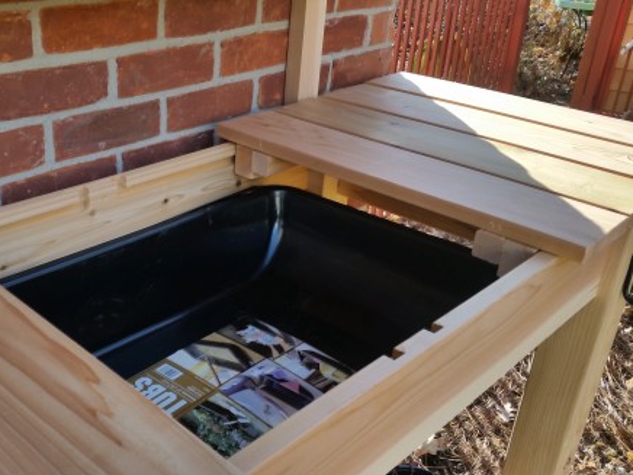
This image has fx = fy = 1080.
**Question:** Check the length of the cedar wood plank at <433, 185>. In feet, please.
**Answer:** 1.6 feet.

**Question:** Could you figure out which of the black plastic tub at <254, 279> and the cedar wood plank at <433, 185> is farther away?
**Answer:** The black plastic tub.

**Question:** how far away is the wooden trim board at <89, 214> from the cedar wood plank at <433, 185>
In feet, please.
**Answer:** 1.3 feet.

